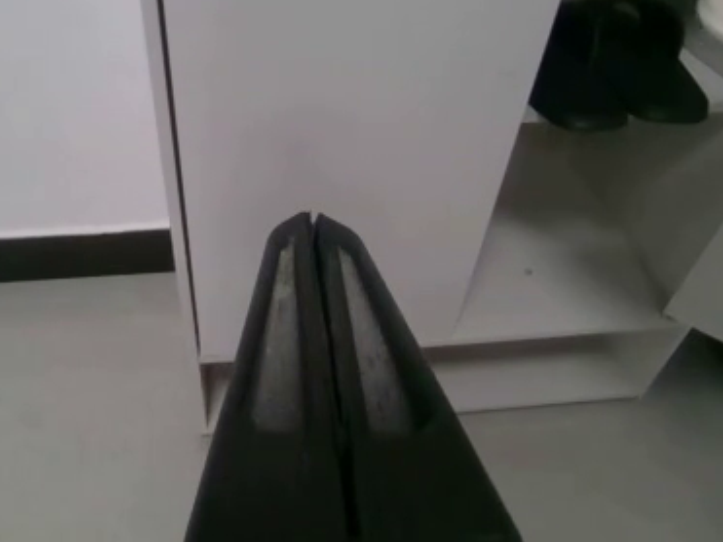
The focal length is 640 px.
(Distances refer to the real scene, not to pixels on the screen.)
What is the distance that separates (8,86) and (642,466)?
76.3cm

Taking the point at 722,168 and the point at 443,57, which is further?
the point at 722,168

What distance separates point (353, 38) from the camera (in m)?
0.369

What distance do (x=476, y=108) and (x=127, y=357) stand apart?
489 millimetres

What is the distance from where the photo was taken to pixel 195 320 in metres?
0.506

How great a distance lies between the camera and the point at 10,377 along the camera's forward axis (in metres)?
0.670

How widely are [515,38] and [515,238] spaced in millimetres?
347

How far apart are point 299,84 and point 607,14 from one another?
35.4 centimetres

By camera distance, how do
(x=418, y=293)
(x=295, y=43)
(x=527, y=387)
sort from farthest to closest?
(x=527, y=387) > (x=418, y=293) > (x=295, y=43)

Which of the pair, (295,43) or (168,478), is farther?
(168,478)

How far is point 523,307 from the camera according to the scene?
660 mm

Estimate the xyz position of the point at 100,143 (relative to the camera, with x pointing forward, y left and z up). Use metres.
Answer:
(0.665, 0.287, 0.141)

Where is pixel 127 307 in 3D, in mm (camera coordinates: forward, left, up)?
(754, 289, -45)

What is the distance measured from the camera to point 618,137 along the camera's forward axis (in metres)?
0.737

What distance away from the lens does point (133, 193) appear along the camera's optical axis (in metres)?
0.723

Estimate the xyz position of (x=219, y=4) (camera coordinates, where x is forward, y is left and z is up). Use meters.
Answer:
(0.331, 0.076, 0.142)

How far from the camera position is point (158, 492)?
0.612 m

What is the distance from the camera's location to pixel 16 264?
0.740 m

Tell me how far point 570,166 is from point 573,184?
27mm

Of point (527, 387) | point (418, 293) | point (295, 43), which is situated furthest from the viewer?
point (527, 387)

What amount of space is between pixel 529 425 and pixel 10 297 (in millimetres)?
630

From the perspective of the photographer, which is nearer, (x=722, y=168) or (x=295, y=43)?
(x=295, y=43)

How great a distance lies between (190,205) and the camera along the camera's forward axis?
1.376ft
